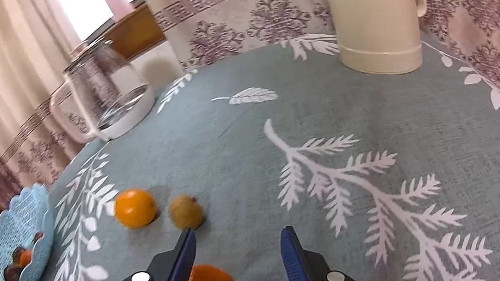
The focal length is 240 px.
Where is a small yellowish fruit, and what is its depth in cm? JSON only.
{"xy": [185, 212], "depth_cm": 17.3}
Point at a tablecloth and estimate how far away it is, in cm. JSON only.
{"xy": [374, 104], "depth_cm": 19.3}
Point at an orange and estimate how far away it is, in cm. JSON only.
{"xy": [135, 208], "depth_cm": 19.4}
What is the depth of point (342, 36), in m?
0.25
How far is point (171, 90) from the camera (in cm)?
46.1
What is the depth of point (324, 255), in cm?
12.5
